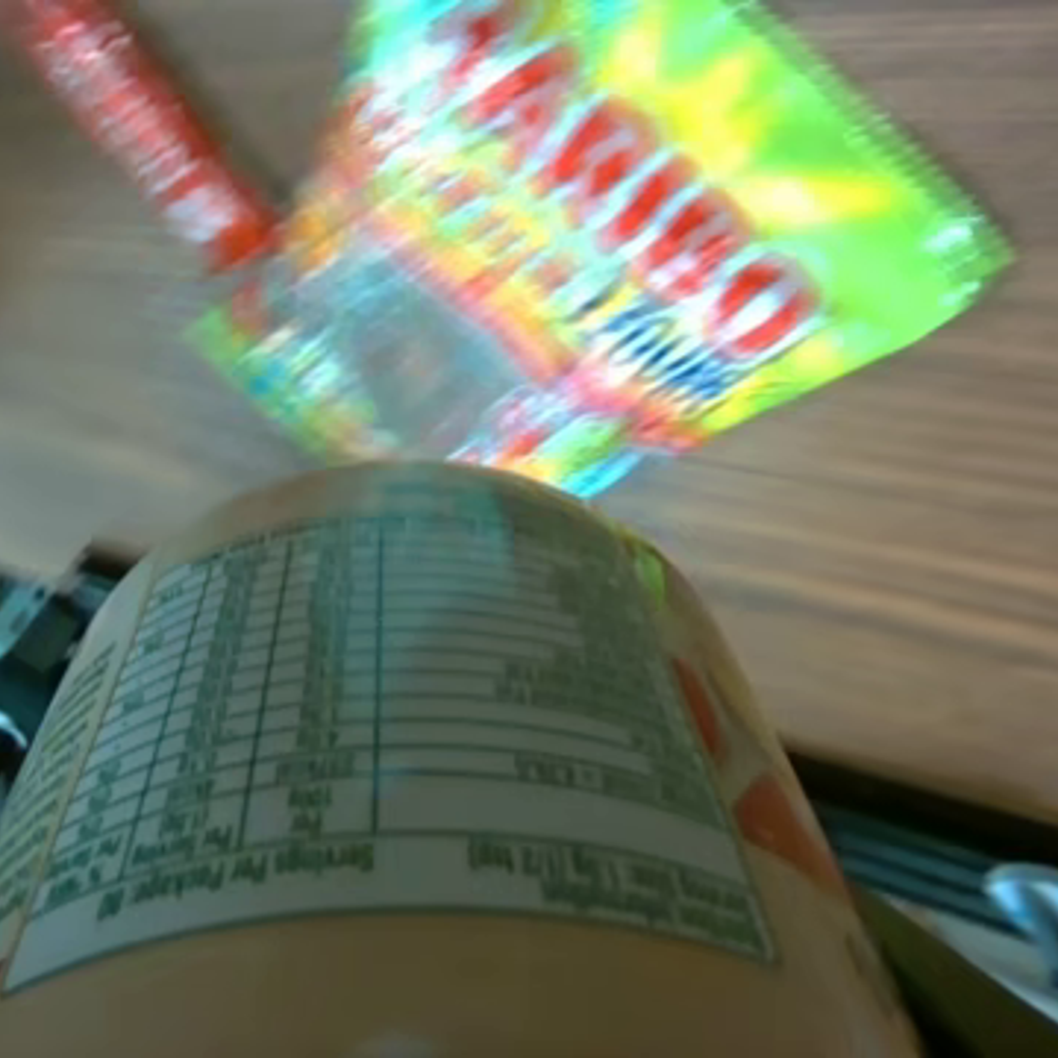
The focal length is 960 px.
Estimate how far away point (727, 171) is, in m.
0.199
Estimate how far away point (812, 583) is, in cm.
29.7
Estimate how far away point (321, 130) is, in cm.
25.7
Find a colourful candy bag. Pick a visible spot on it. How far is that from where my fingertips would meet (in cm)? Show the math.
Where the fingertips would meet: pixel (409, 875), depth ≈ 9.5 cm
Colourful candy bag: pixel (627, 233), depth ≈ 20.9 cm
Forward = object depth - fingertip depth = 20.9 - 9.5 = 11.4 cm
Right of the fingertips ≈ 4.8 cm
Down from the fingertips ≈ -9.9 cm
Total distance = sqrt(forward^2 + right^2 + down^2) = sqrt(11.4^2 + 4.8^2 + (-9.9)^2) = 15.8 cm
